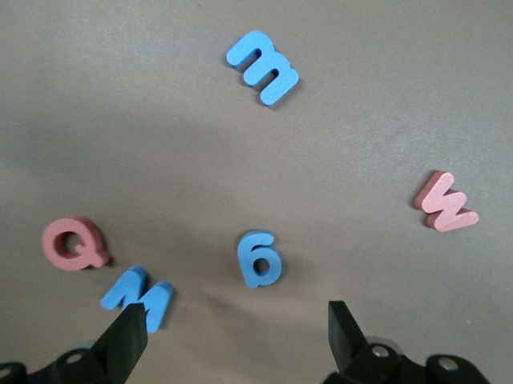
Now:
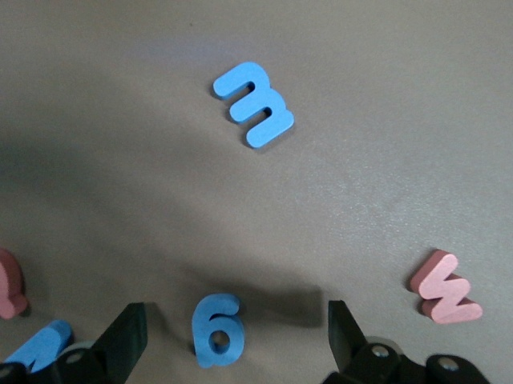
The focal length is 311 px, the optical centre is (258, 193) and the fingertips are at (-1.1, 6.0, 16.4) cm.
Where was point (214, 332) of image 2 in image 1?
[256, 260]
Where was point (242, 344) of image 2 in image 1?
[280, 266]
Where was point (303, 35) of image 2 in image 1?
out of view
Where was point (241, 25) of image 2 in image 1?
out of view
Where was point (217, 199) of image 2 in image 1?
[243, 154]
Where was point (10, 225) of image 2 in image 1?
[85, 198]
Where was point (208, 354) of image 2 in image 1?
[253, 277]
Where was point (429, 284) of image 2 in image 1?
[430, 200]
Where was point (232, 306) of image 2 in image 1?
[268, 238]
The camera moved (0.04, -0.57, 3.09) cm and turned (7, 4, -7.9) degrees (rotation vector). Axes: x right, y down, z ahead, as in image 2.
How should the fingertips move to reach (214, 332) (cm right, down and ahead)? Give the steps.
Same point in image 1: (256, 260)
Lens distortion: small
With the camera's turn undone = (256, 260) rotated by (-7, -4, 7.9) degrees = (222, 299)
Shift in y = 299 - 332 = -33 px
Pixels from centre = 299 - 193 = 106 px
Depth = (focal length × move down - pixels from centre × move ahead) / shift = (311 × (-0.57) - 106 × 3.09) / (-33) = (-177.27 - 327.54) / (-33) = -504.81 / (-33) = 15.3 cm
Right of the camera = (x - centre x) × depth / focal length = (214 - 258) × 15.3 / 311 = -2.2 cm
Down from the camera = (y - centre y) × depth / focal length = (332 - 193) × 15.3 / 311 = 6.8 cm
From the fingertips = (right, down, depth) - fingertips = (-2.2, 6.8, 15.3) - (-1.1, 6.0, 16.4) = (-1.1, 0.8, -1.1) cm
Would closing now pinch that exact spot? yes
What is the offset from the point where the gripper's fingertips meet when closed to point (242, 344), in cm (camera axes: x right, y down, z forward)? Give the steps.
Same point in image 1: (280, 266)
Lens distortion: small
With the camera's turn undone = (280, 266) rotated by (-7, -4, 7.9) degrees = (245, 308)
Shift in y = 308 - 344 = -36 px
Pixels from centre = 308 - 193 = 115 px
Depth = (focal length × move down - pixels from centre × move ahead) / shift = (311 × (-0.57) - 115 × 3.09) / (-36) = (-177.27 - 355.35) / (-36) = -532.62 / (-36) = 14.8 cm
Right of the camera = (x - centre x) × depth / focal length = (242 - 258) × 14.8 / 311 = -0.8 cm
Down from the camera = (y - centre y) × depth / focal length = (344 - 193) × 14.8 / 311 = 7.2 cm
From the fingertips = (right, down, depth) - fingertips = (-0.8, 7.2, 14.8) - (-1.1, 6.0, 16.4) = (0.3, 1.2, -1.6) cm
Would closing now pinch that exact spot? maybe
